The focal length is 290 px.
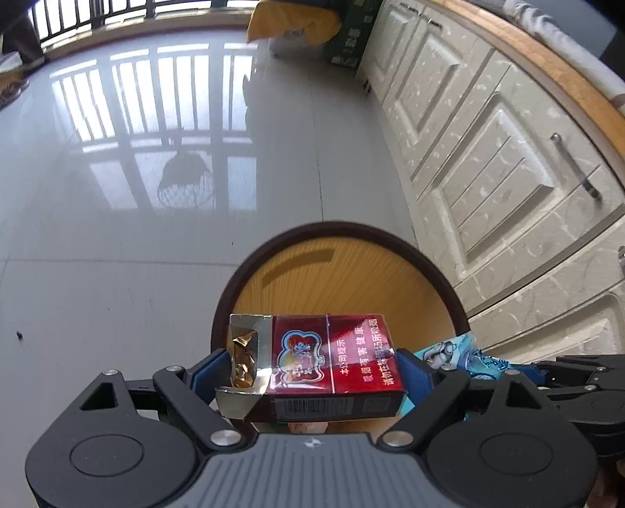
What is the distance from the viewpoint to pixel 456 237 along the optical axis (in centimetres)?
47.0

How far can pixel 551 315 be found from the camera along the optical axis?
26.5cm

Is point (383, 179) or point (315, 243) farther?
point (383, 179)

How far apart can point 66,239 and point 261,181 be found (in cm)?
48.5

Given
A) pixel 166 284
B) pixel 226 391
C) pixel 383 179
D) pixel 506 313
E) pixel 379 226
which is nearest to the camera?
pixel 226 391

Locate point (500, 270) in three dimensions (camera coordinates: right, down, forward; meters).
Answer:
(0.275, -0.021, 0.361)

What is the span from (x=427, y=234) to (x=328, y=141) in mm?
395

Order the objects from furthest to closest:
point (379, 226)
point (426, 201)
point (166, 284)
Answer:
point (379, 226) > point (426, 201) > point (166, 284)

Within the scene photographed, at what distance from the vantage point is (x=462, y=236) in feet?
1.482

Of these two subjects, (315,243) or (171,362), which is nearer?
(315,243)

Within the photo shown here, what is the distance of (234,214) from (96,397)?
1.816 feet

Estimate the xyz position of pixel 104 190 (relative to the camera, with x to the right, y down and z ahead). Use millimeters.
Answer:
(-502, -229, 546)

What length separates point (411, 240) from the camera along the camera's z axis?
646mm

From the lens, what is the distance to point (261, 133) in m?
0.712

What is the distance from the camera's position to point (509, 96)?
29.4 cm

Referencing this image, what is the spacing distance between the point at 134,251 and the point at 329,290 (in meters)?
0.403

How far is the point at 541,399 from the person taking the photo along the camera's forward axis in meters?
0.065

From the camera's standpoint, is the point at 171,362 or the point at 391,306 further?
the point at 171,362

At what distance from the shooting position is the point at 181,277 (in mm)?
504

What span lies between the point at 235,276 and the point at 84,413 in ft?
0.626

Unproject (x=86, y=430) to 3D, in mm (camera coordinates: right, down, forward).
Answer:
(-57, 37, 50)

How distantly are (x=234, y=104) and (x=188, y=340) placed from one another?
0.720 m

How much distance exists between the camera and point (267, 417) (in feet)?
0.396
